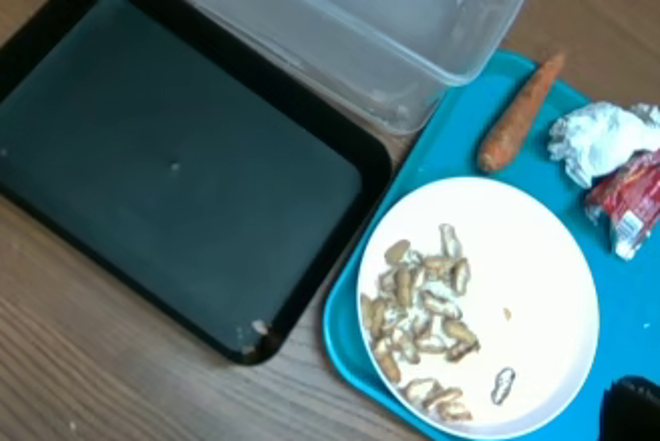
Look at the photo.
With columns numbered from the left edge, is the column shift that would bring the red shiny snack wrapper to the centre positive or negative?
Negative

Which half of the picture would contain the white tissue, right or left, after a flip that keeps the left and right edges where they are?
Right

